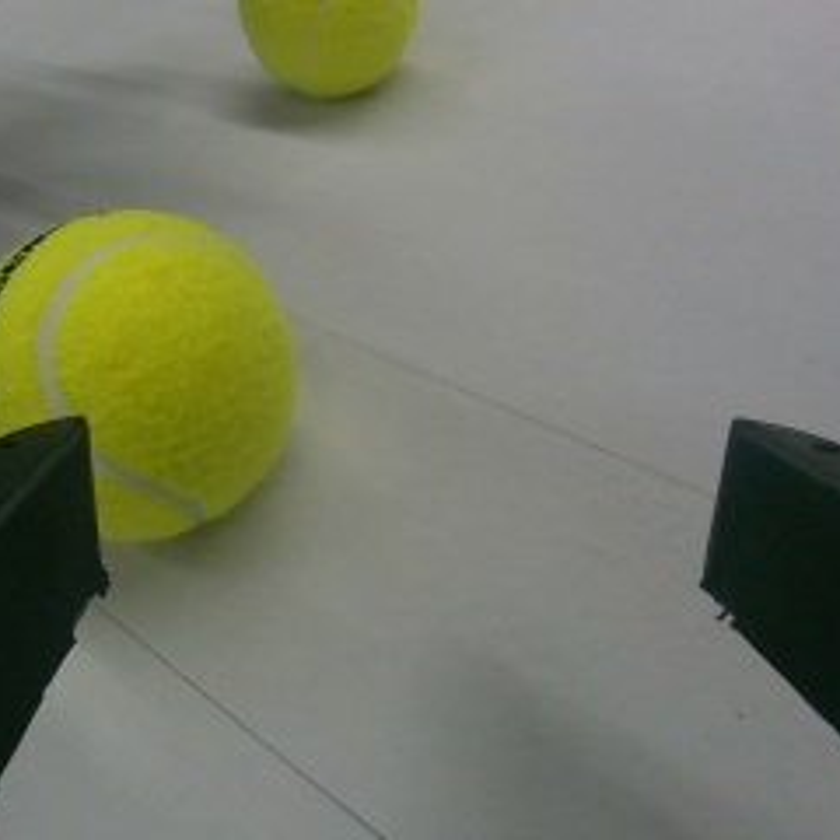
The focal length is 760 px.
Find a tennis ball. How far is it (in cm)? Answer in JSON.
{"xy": [127, 330], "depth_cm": 13.1}
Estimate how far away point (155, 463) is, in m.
0.136
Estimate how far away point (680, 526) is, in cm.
15.5
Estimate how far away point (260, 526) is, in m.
0.170
